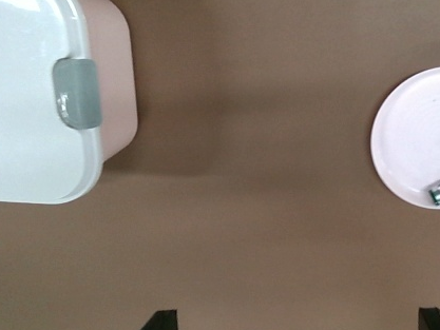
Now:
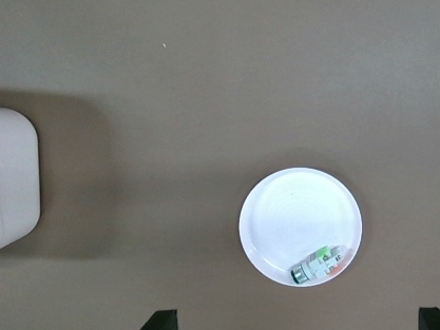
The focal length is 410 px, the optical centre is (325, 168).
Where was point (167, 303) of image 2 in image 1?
[281, 224]
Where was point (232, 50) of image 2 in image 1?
out of view
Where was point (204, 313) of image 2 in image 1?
[322, 236]
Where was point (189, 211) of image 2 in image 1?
[308, 120]
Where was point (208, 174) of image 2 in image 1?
[333, 75]
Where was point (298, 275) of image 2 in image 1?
[439, 196]
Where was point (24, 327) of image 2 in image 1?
[128, 245]
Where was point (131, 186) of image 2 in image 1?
[240, 89]
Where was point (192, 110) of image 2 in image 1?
out of view
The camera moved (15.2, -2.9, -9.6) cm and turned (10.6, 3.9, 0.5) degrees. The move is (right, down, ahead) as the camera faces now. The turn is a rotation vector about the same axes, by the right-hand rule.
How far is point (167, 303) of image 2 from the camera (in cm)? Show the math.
Match in image 1: (281, 224)
Lens distortion: small
With the camera's turn undone = (281, 224) rotated by (-10.6, -3.9, -0.5) degrees = (251, 306)
Disparity in x = 251 - 167 = 84 px
Pixels from centre = 251 - 325 = -74 px
Depth = (focal length · move right - pixels from centre · move ahead) / disparity = (410 · 15.2 - (-74) · (-9.6)) / 84 = (6232 - 710.4) / 84 = 5521.6 / 84 = 65.7 cm
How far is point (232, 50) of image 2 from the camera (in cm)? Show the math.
Match in image 1: out of view, so can't triangulate
Depth by eye ≈ 59.6 cm
